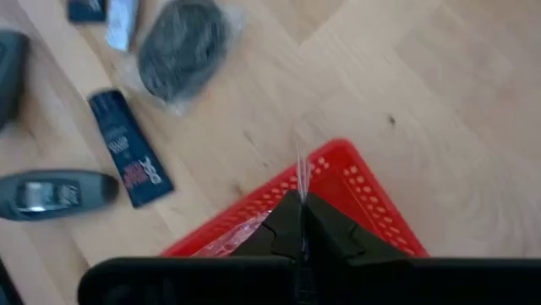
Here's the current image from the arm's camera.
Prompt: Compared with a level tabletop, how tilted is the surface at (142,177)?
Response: Roughly 15°

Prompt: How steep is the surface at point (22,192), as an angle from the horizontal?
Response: Roughly 15°

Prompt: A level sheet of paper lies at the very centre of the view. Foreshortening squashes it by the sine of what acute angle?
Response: Roughly 75°

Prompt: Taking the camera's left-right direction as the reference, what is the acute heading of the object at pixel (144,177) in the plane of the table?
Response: Roughly 64°

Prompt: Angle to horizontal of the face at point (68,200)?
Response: Roughly 27°

